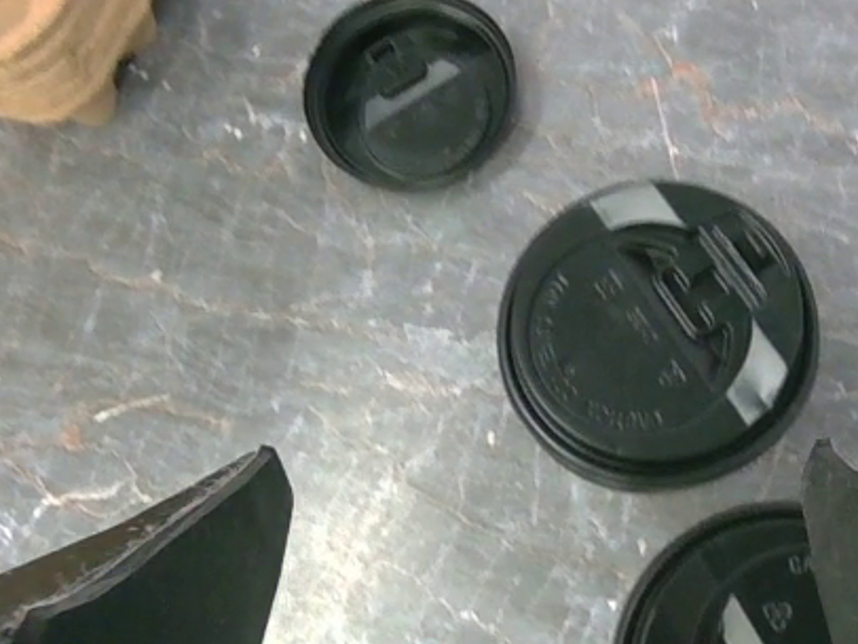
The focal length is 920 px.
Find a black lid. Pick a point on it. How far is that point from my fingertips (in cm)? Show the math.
Where the fingertips would meet: pixel (543, 469), depth ≈ 15.0 cm
Black lid: pixel (411, 66), depth ≈ 40.5 cm
Forward = object depth - fingertip depth = 40.5 - 15.0 = 25.5 cm
Right of the fingertips ≈ -6.2 cm
Down from the fingertips ≈ -15.0 cm
Distance = √(forward² + right² + down²) = √(25.5² + (-6.2)² + (-15.0)²) = 30.2 cm
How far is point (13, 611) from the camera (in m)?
0.082
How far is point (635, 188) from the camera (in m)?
0.254
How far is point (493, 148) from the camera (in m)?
0.389
